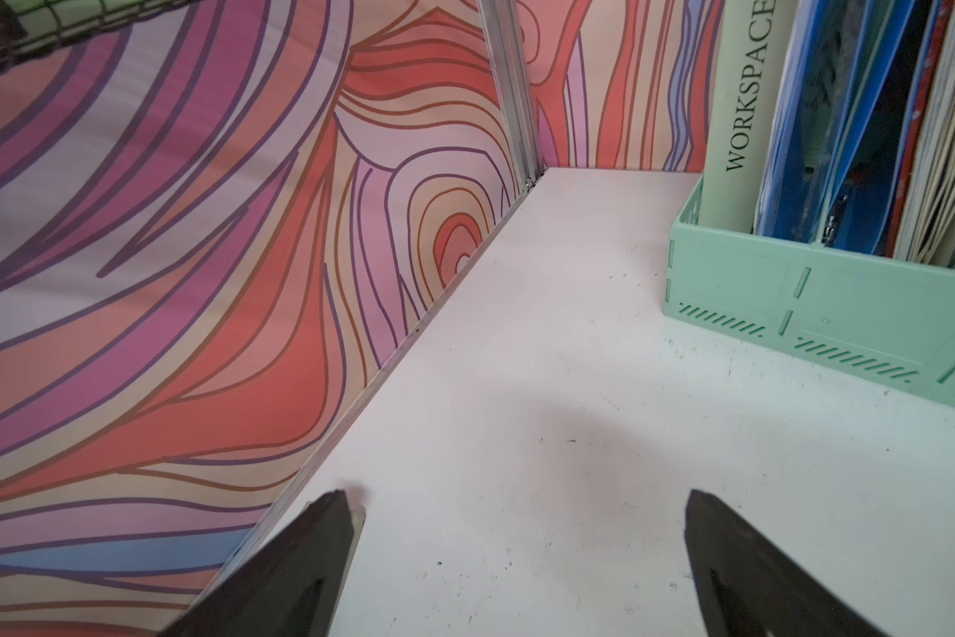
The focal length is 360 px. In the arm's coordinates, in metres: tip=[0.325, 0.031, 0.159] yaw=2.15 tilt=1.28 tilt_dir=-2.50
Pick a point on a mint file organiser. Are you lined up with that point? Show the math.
Mint file organiser: pixel (919, 328)
Spot straight below the gripper: (570, 614)
Offset right in the picture ≈ 0.210 m
Offset up in the picture ≈ 0.099 m
Picture right, in the arm's axes = (cos(yaw), sin(yaw)) = (cos(2.15), sin(2.15)) = (-0.547, 0.837)
Picture up, in the arm's axes = (-sin(yaw), cos(yaw)) = (-0.837, -0.547)
Move = offset right × picture right + offset up × picture up = 0.210 × (-0.547, 0.837) + 0.099 × (-0.837, -0.547) = (-0.198, 0.122) m
Target = tip + move = (0.325, 0.031) + (-0.198, 0.122) = (0.127, 0.153) m
Length of the move = √((-0.198)² + 0.122²) = 0.233 m
Lined up (within 0.02 m)? 0.233 ≥ 0.02, so no
